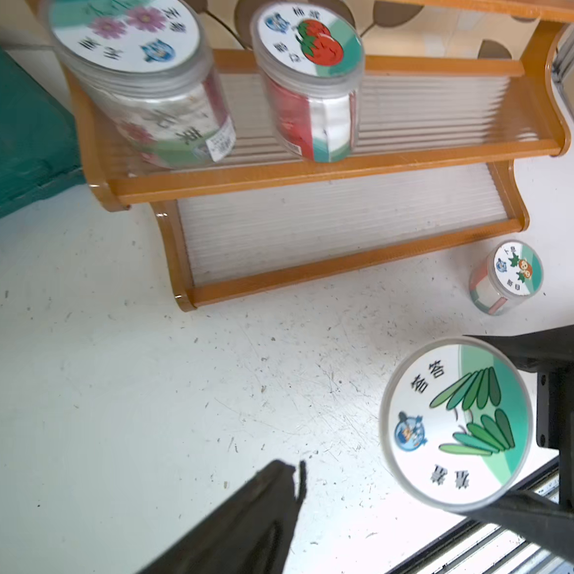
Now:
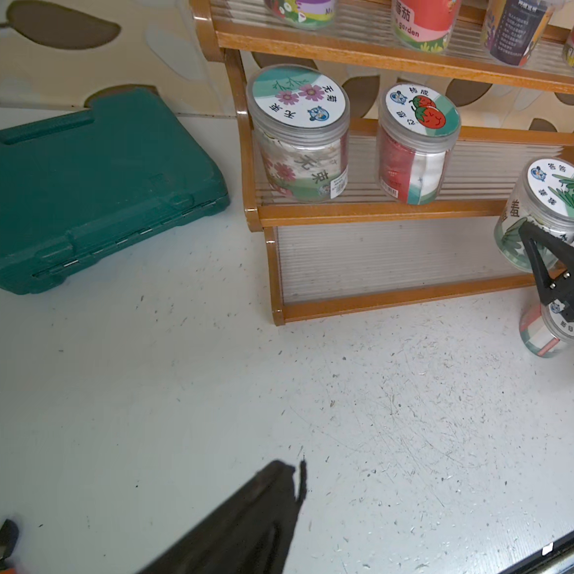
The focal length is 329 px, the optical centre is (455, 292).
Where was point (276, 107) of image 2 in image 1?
[91, 43]
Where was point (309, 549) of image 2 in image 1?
hidden
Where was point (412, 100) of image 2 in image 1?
[297, 27]
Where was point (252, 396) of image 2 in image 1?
[168, 392]
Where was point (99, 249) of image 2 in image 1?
out of view
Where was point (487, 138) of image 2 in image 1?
[416, 71]
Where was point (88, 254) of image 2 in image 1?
out of view
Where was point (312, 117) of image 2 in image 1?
[149, 56]
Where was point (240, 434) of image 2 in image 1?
[158, 435]
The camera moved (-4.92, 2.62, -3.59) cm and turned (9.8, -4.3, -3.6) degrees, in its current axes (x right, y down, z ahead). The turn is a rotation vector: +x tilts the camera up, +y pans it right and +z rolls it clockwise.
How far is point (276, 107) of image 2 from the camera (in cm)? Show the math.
Same point in image 1: (91, 43)
Lens distortion: small, but non-square pixels can throw off triangulation
Depth ~ 27.6 cm
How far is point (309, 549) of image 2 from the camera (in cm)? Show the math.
Same point in image 1: hidden, so can't triangulate
Depth ~ 34.6 cm
